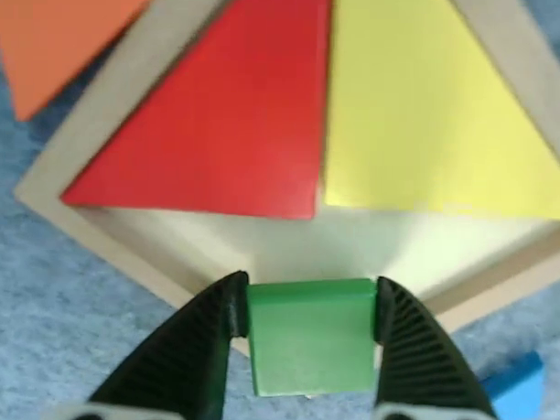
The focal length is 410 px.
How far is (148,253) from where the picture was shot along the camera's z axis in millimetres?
126

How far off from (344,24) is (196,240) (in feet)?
0.244

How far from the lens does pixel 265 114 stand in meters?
0.095

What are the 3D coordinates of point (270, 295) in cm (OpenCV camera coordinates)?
(-0.2, 2.2, 10.8)

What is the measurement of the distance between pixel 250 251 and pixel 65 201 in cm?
5.3

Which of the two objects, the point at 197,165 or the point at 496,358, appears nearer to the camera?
the point at 197,165

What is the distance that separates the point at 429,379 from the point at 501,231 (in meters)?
0.052

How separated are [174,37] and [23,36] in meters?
0.034

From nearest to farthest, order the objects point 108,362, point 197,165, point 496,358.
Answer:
1. point 197,165
2. point 496,358
3. point 108,362

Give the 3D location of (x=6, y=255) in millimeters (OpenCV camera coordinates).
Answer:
(-91, 15, 140)

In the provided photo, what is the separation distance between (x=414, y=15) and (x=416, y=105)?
0.019 meters

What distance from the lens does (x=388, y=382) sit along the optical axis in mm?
85

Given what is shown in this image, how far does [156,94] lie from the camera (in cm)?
9.6

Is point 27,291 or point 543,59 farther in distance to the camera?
point 27,291

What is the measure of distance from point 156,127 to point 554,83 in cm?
8.9

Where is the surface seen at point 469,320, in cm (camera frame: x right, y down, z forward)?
(5.8, 3.4, 12.4)

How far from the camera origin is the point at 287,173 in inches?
4.06

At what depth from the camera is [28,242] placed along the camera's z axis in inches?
5.36

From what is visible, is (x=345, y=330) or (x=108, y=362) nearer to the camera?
(x=345, y=330)

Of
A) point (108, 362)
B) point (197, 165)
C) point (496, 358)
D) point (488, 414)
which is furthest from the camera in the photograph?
point (108, 362)

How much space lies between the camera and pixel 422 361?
0.087 meters

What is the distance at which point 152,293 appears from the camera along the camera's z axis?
145mm

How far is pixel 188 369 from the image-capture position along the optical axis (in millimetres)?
88
